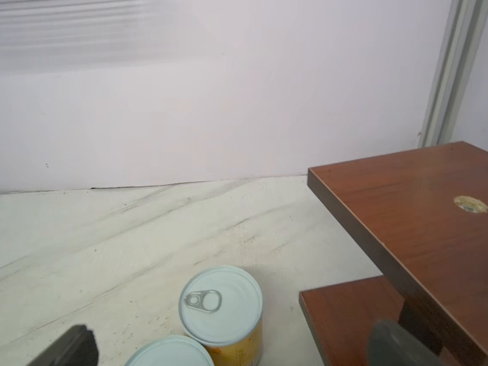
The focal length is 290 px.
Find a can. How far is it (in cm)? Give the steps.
Position in the image: (221, 299)
Edges: (198, 340), (262, 301)
Size in pixels = √((262 - 198)² + (340 - 301)²) = 75 px
Physical size ≈ 6.2 cm
Distance = focal length · physical size / size in pixels = 290 · 6.2 / 75 = 24.0 cm
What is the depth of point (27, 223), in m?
0.47
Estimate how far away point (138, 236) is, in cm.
42.6
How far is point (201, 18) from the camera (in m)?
0.41
